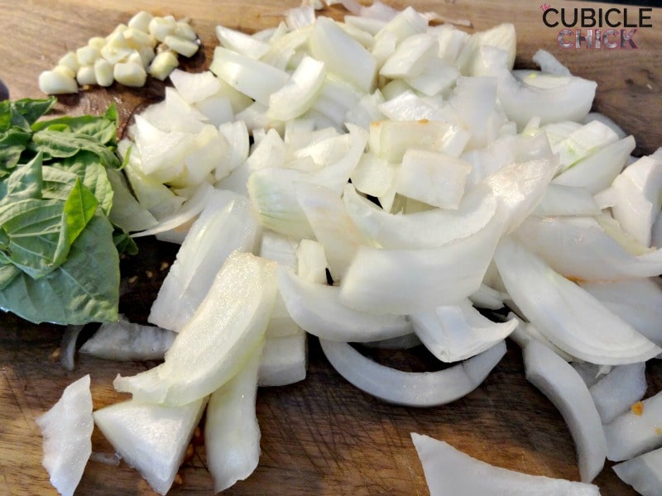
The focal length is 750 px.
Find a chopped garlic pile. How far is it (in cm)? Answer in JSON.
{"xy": [123, 55], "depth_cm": 33.3}
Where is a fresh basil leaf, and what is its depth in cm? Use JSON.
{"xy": [71, 146], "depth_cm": 28.3}
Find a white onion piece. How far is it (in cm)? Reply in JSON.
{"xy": [412, 380], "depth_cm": 26.0}
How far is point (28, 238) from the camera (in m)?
0.260
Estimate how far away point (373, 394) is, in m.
0.260
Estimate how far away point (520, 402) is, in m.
0.263
